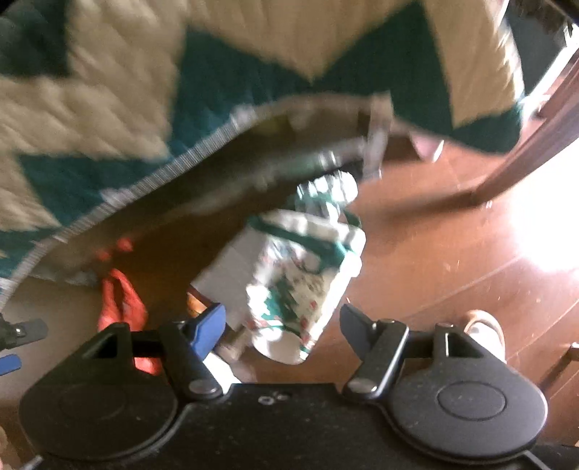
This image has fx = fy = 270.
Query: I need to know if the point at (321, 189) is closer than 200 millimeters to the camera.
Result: No.
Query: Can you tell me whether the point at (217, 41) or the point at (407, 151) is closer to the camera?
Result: The point at (217, 41).
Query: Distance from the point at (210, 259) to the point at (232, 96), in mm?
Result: About 299 millimeters.
